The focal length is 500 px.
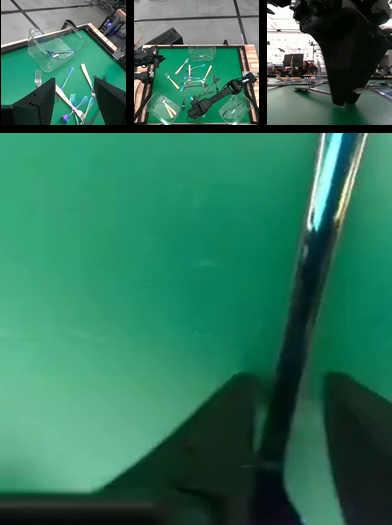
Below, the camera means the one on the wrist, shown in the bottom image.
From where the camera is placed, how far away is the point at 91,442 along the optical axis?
123 mm

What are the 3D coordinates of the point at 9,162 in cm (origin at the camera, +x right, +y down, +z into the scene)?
(-3.8, -3.4, 10.4)

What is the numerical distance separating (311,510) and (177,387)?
0.04 metres

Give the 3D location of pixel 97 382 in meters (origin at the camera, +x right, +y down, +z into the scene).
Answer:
(-0.022, 0.012, 0.117)

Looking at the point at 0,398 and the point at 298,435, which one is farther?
the point at 0,398

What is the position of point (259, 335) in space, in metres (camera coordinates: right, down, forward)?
(0.013, 0.001, 0.102)

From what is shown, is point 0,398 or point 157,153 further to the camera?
point 0,398

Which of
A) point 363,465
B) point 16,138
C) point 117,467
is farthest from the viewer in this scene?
point 117,467

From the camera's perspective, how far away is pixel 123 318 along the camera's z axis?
0.11 meters

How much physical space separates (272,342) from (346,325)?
0.051ft

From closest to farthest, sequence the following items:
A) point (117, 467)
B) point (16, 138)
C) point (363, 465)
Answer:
point (363, 465) < point (16, 138) < point (117, 467)

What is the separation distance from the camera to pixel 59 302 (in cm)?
11.2

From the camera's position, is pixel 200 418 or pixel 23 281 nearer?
pixel 200 418

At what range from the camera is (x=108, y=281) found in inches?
4.24

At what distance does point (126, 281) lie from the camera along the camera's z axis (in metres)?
0.11

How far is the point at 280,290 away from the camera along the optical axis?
0.315 ft

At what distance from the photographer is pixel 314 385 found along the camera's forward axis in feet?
0.33

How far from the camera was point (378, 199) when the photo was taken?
9.0 centimetres

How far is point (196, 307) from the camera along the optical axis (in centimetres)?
10.5

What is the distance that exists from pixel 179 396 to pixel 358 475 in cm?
4.4

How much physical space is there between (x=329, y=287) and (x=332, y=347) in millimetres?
13

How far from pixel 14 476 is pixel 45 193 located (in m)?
0.07
